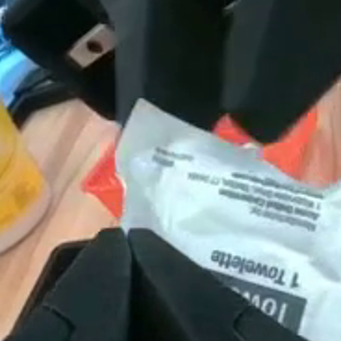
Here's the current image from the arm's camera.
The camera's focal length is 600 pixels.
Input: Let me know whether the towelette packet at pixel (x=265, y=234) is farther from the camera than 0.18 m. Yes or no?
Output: No.
